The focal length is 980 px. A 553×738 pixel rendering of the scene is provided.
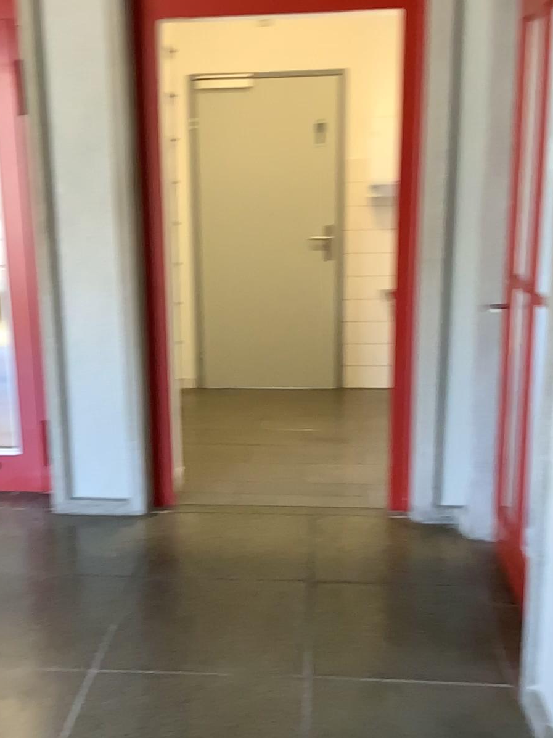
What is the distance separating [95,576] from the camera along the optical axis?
3.69m

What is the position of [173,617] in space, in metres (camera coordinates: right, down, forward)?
(-0.36, 0.86, 3.37)

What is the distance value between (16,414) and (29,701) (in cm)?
190

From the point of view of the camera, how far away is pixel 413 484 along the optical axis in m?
4.30

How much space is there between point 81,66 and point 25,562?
78.0 inches

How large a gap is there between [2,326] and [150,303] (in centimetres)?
77

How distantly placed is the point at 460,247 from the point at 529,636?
69.7 inches

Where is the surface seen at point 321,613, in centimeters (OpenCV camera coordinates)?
(16, 85, 340)

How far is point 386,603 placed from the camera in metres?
3.48

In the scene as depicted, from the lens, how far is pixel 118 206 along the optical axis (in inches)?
159

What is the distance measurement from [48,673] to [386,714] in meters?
1.04

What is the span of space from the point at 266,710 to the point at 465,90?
2468mm

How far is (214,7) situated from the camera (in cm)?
394

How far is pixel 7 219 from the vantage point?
14.0ft

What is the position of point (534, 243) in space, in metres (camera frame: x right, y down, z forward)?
(0.81, -0.40, 3.17)

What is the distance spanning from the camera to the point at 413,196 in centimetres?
405

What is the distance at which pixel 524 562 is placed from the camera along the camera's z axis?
2880mm

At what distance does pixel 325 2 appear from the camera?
3.91 meters
